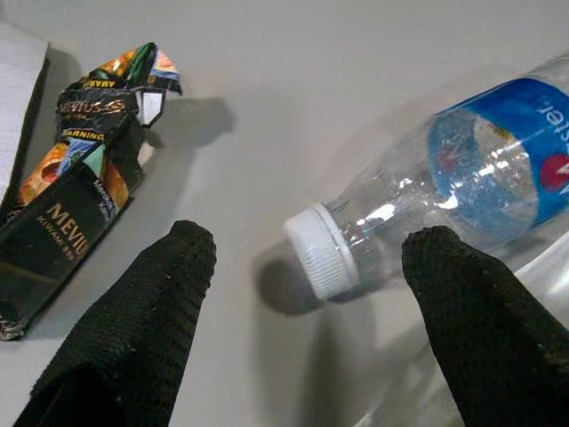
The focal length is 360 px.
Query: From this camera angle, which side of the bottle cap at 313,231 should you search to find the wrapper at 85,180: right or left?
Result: left
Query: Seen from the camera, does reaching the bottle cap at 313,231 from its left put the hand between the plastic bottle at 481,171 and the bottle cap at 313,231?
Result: no
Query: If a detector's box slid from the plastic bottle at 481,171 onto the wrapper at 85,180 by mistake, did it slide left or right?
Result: left
